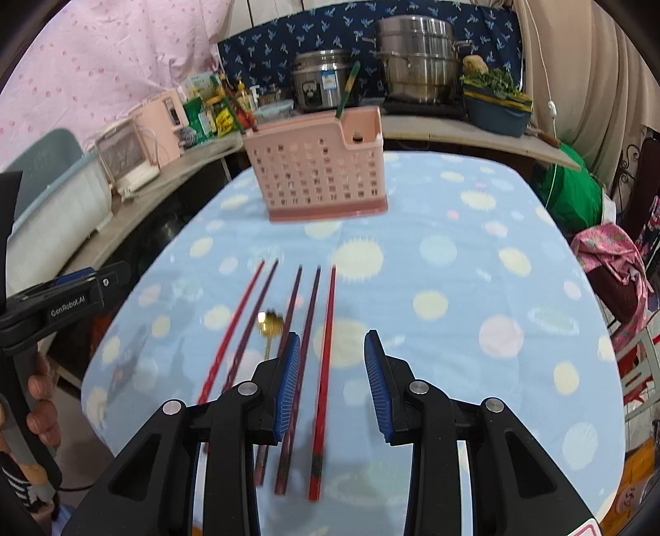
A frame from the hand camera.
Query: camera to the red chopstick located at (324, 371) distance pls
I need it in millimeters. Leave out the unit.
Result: 211
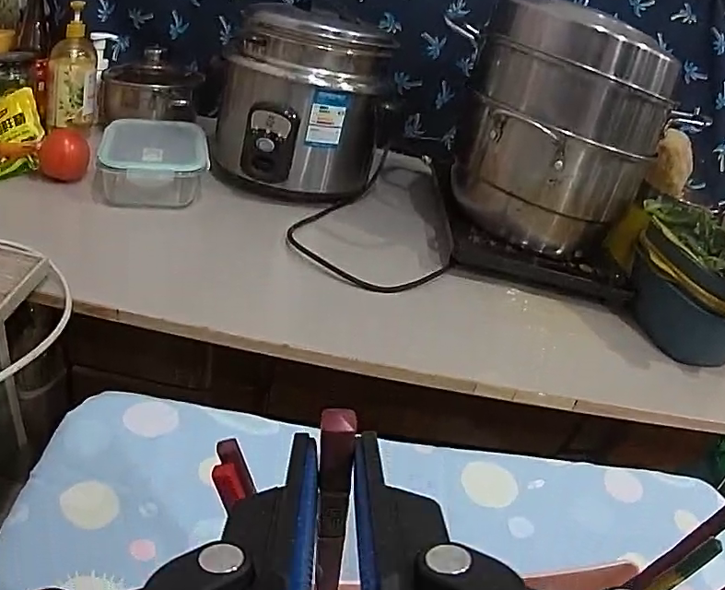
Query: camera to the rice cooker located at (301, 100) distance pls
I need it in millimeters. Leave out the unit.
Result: 707
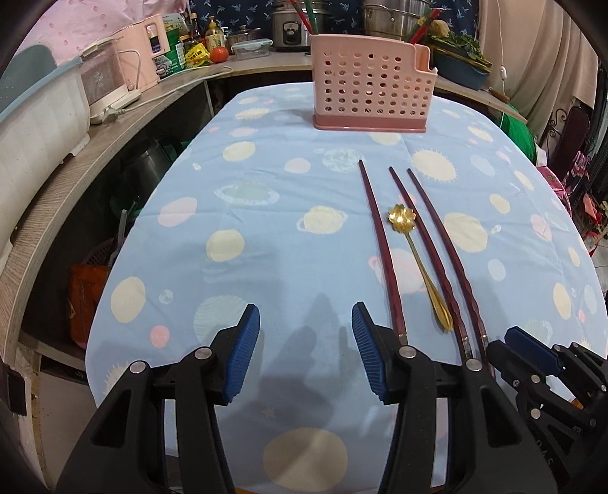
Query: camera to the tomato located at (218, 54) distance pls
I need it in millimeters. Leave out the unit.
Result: 626
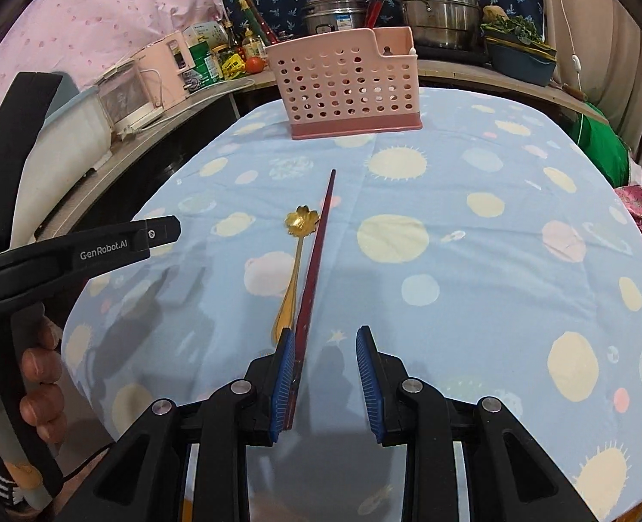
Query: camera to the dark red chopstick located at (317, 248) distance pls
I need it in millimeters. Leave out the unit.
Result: 202
